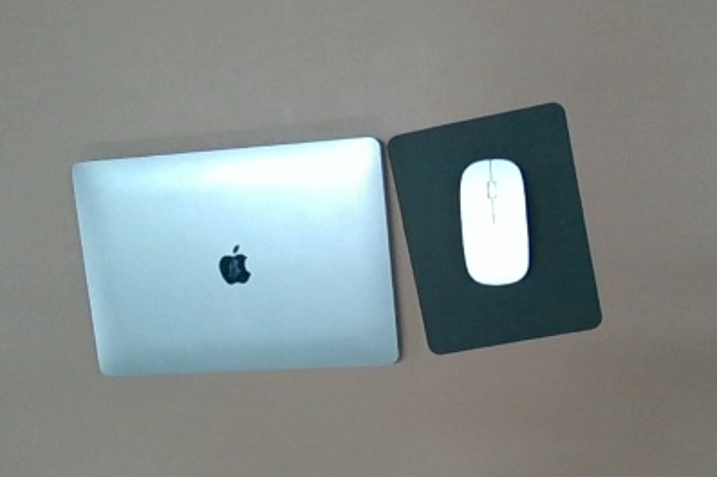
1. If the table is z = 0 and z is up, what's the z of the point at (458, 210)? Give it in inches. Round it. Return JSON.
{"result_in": 0}
